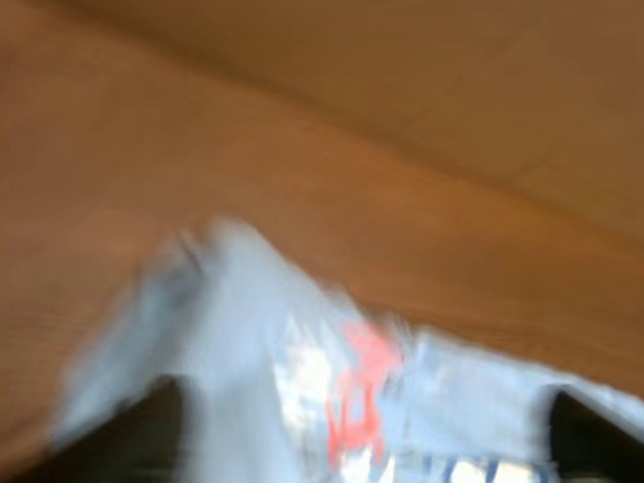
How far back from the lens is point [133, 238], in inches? 12 in
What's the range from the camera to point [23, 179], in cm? 28 cm
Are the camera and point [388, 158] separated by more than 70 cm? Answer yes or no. no
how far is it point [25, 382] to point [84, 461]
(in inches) 9 in
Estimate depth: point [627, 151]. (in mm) 401 mm
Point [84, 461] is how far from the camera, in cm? 6 cm
